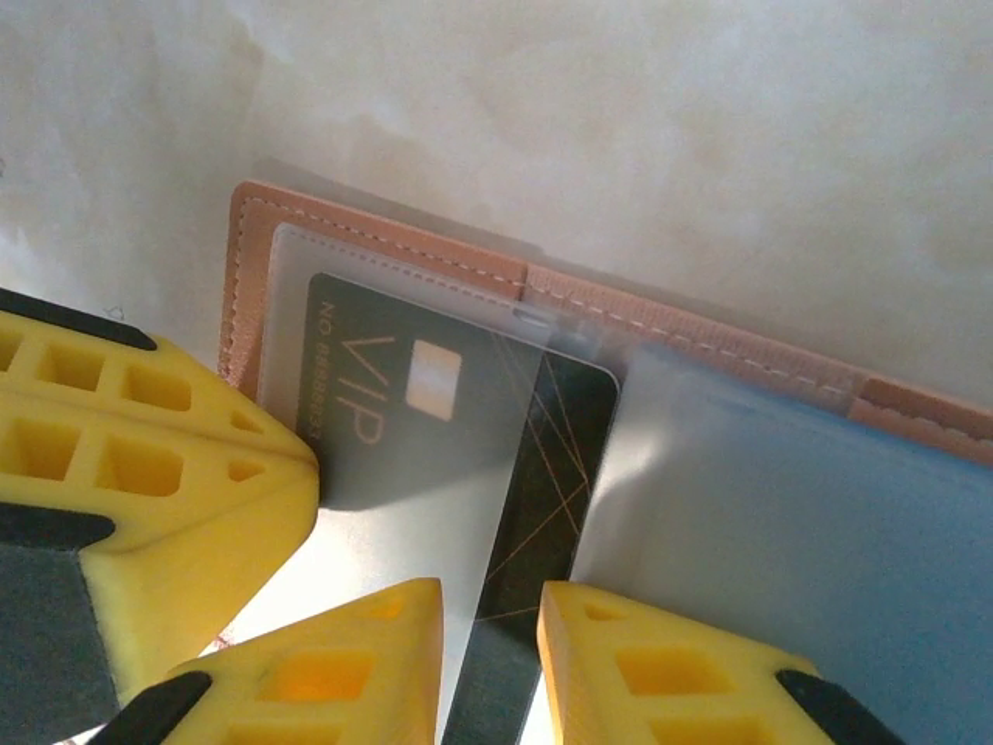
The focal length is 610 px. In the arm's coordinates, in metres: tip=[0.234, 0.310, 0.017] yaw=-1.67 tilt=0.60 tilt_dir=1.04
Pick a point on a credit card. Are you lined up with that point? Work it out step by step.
Credit card: pixel (551, 466)
Where the gripper would land if lowered vertically: (509, 601)
Gap right in the picture ~ 0.007 m
Gap up in the picture ~ 0.023 m
Picture right, in the arm's axes = (cos(yaw), sin(yaw)) = (cos(-1.67), sin(-1.67)) = (-0.099, -0.995)
Picture up, in the arm's axes = (-sin(yaw), cos(yaw)) = (0.995, -0.099)
Move = gap right * picture right + gap up * picture up = 0.007 * (-0.099, -0.995) + 0.023 * (0.995, -0.099) = (0.022, -0.009) m
New position = tip + move = (0.234, 0.310) + (0.022, -0.009) = (0.256, 0.301) m
Length of the move = sqrt(0.022**2 + (-0.009)**2) = 0.024 m
Lined up (within 0.02 m)? 0.024 >= 0.02, so no
